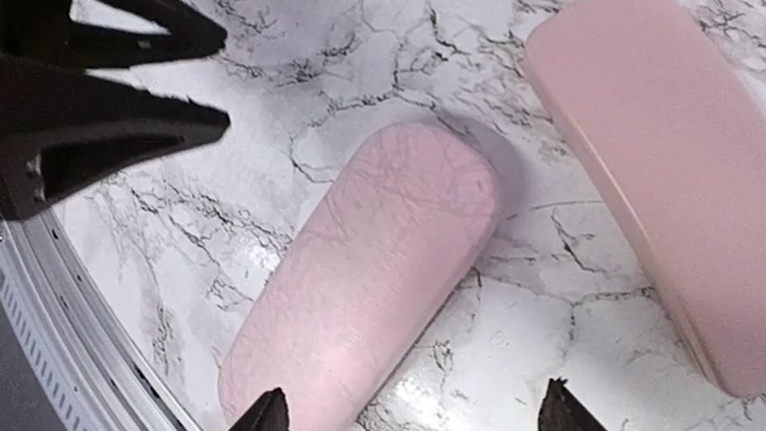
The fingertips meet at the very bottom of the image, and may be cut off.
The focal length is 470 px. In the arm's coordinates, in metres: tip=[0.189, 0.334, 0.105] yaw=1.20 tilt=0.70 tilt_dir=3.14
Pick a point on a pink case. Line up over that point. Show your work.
Pink case: pixel (402, 224)
Spot straight below the gripper: (476, 346)
Gap right in the picture ≈ -0.020 m
Gap up in the picture ≈ 0.049 m
Picture right, in the arm's axes = (cos(yaw), sin(yaw)) = (cos(1.20), sin(1.20)) = (0.362, 0.932)
Picture up, in the arm's axes = (-sin(yaw), cos(yaw)) = (-0.932, 0.362)
Move = gap right · picture right + gap up · picture up = -0.020 · (0.362, 0.932) + 0.049 · (-0.932, 0.362) = (-0.053, -0.001) m
Goal = tip + move = (0.189, 0.334) + (-0.053, -0.001) = (0.136, 0.333) m
Length of the move = √((-0.053)² + (-0.001)²) = 0.053 m
Lined up already (within 0.02 m)? 0.053 ≥ 0.02, so no
